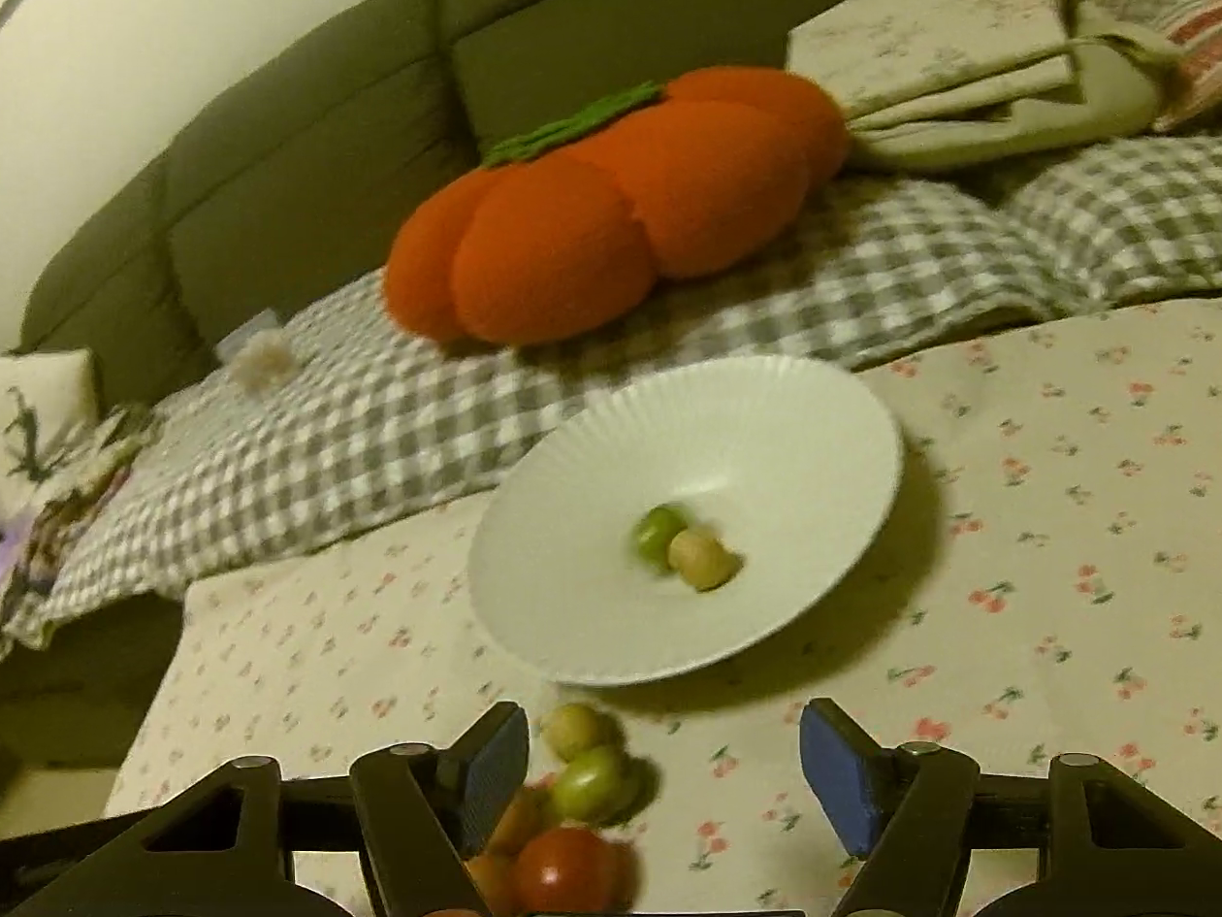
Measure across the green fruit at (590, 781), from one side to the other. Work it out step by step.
Actual size: about 2.6 cm
Opposite edges: (573, 759), (615, 815)
Size in pixels = sqrt((615 - 573)^2 + (815 - 759)^2) = 70 px
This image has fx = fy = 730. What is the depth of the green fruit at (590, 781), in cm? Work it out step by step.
Distance from the camera = focal length * actual size / size in pixels = 730 * 2.6 / 70 = 27.1 cm
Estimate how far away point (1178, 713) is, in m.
0.196
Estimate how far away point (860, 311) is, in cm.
38.8
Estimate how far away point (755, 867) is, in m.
0.225
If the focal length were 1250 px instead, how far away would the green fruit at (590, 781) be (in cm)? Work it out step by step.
Distance from the camera = focal length * actual size / size in pixels = 1250 * 2.6 / 70 = 46.4 cm
